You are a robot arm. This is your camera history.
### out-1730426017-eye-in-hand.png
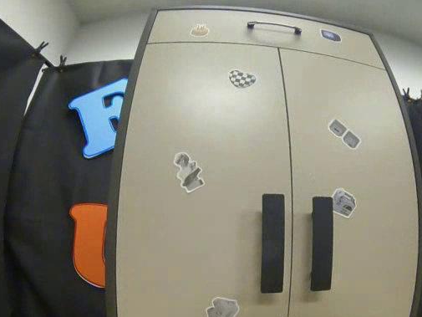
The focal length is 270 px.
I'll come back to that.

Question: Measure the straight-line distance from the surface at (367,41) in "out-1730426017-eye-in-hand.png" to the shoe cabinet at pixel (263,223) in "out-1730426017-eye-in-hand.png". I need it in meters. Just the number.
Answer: 0.535

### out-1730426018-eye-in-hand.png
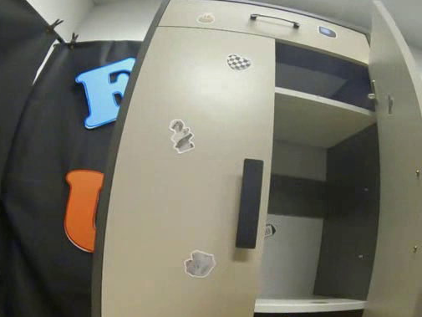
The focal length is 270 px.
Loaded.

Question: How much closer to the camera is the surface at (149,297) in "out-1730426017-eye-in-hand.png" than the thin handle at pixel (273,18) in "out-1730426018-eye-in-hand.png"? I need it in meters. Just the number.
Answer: 0.212

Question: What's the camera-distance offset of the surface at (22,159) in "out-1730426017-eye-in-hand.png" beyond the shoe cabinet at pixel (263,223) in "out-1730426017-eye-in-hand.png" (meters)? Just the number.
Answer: 0.433

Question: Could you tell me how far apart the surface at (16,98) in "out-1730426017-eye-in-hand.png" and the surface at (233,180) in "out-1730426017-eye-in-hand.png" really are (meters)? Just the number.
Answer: 0.815

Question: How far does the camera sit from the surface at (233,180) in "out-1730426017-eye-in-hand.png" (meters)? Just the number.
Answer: 0.360

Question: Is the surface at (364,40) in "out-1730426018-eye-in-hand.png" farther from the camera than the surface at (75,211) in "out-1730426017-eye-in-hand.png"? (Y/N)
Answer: N

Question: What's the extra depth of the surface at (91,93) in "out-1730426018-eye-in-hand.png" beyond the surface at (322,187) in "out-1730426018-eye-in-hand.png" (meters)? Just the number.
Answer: 0.192

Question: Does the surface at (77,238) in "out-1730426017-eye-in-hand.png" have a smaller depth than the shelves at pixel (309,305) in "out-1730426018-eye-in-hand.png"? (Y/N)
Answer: N

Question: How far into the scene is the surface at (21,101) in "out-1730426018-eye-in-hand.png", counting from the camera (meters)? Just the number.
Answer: 0.733

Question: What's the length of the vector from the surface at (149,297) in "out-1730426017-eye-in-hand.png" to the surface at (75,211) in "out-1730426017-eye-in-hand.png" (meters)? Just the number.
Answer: 0.551

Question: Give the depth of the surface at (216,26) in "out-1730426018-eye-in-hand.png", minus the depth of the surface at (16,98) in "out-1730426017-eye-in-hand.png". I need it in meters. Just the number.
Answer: -0.213

